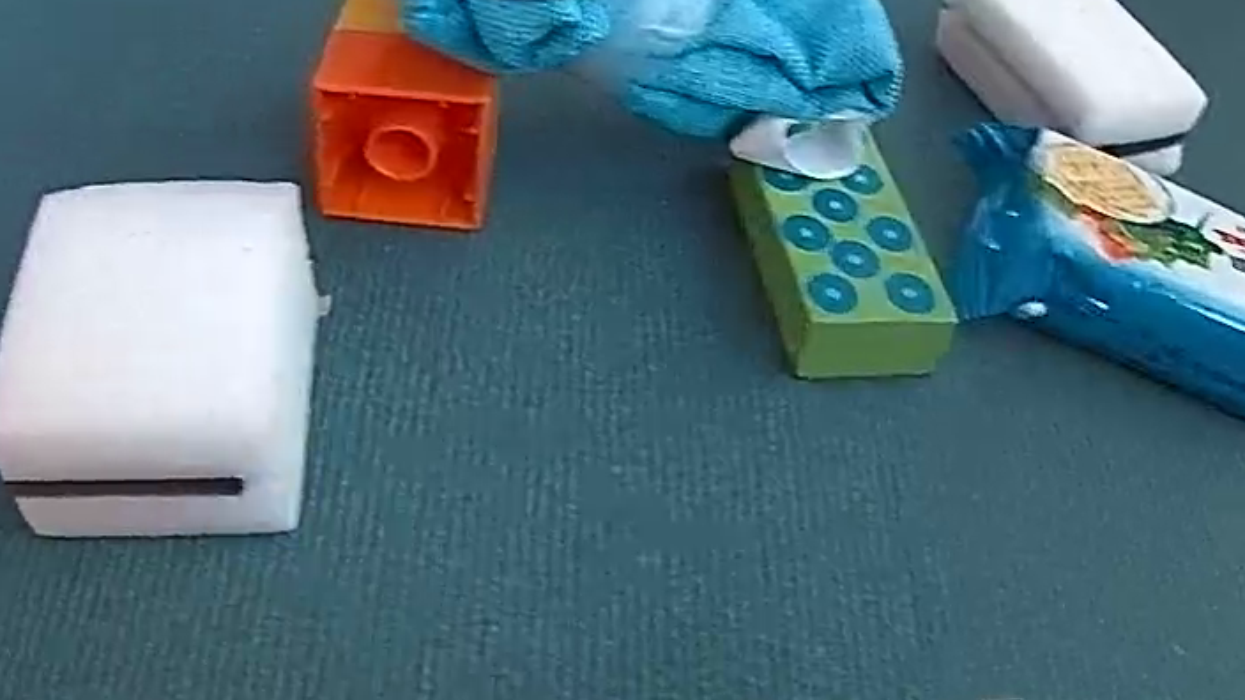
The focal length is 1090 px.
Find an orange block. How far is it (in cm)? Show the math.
Position in the image: (402, 124)
Endpoints: (312, 95), (495, 113)
Size in pixels = sqrt((495 - 312)**2 + (113 - 95)**2) = 184 px
Physical size ~ 3.3 cm
Distance = focal length * physical size / size in pixels = 1090 * 3.3 / 184 = 19.5 cm
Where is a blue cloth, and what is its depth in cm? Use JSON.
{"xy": [706, 38], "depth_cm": 18.5}
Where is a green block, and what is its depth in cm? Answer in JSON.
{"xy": [855, 285], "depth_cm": 18.6}
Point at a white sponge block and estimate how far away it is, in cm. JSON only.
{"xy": [147, 396], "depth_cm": 14.4}
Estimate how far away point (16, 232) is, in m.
0.20
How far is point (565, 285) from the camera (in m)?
0.20
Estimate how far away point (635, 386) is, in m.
0.19
